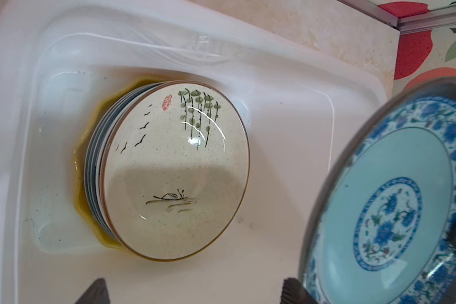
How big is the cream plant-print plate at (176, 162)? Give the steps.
True size ≈ 17.3 cm
Edges: (158, 259), (191, 82)
Size in the image = sqrt((191 - 158)^2 + (259 - 82)^2) = 180 px
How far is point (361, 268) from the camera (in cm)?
15.3
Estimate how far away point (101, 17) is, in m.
0.137
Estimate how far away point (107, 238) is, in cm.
28.3
